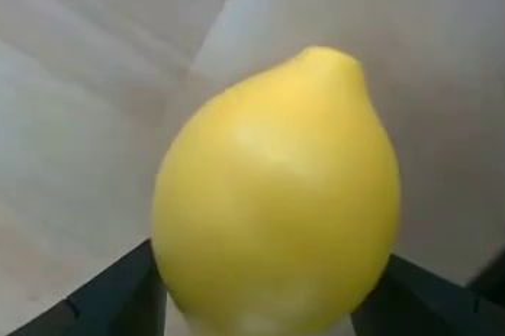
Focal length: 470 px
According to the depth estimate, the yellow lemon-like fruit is 7 centimetres from the camera.
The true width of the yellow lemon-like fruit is 5 centimetres.
